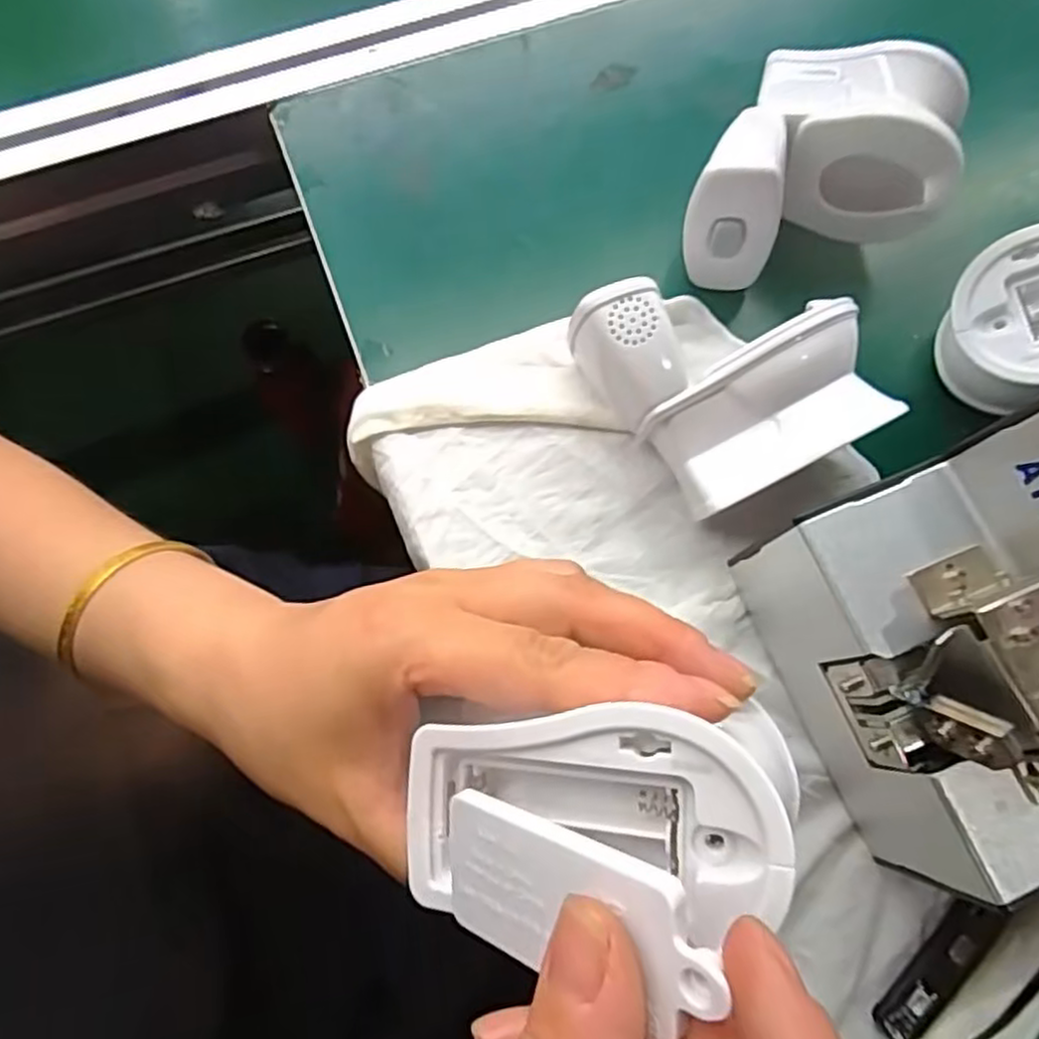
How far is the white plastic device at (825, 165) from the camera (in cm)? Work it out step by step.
Opposite edges: (690, 195), (968, 101)
True size ≈ 13.2 cm
Size in pixels = √((968 - 690)² + (195 - 101)²) = 293 px
Focal length ≈ 730 px
Depth = focal length × true size / size in pixels = 730 × 13.2 / 293 = 32.9 cm
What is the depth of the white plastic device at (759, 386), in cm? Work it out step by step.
Opposite edges: (621, 421), (855, 303)
True size ≈ 10.7 cm
Size in pixels = √((855 - 621)² + (421 - 303)²) = 262 px
Depth = focal length × true size / size in pixels = 730 × 10.7 / 262 = 29.8 cm
